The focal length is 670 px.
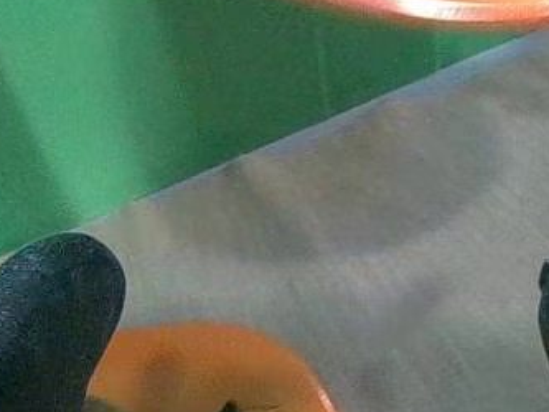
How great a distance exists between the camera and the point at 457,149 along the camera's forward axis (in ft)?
1.16

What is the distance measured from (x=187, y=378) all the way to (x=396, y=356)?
8.1 centimetres

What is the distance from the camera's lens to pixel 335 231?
1.055 ft

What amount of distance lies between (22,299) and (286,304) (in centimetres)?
22.1

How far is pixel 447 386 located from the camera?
24.4 cm

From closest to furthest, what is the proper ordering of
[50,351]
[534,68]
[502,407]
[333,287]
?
[50,351], [502,407], [333,287], [534,68]

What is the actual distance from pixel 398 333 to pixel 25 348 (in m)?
0.21

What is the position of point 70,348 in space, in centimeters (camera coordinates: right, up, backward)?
(-2.5, -1.7, -8.1)

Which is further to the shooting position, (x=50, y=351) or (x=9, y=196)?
(x=9, y=196)

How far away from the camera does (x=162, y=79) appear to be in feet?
1.20

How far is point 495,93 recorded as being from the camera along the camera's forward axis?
15.24 inches

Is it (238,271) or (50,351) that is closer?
(50,351)

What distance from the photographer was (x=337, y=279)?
11.68 inches

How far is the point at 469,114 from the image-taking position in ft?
1.24

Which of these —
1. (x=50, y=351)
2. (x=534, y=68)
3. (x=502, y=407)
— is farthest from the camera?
(x=534, y=68)

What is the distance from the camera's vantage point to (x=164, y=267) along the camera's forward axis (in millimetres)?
328

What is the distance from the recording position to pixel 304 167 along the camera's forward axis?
1.209 feet

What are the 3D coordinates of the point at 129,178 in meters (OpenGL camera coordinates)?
(-0.083, 0.015, -0.387)

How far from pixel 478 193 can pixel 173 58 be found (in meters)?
0.17

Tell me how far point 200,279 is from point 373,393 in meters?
0.10

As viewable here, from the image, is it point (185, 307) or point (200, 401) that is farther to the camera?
point (185, 307)

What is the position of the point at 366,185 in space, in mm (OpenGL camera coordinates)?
(47, 10, -345)

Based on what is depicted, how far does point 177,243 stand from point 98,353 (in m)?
0.25
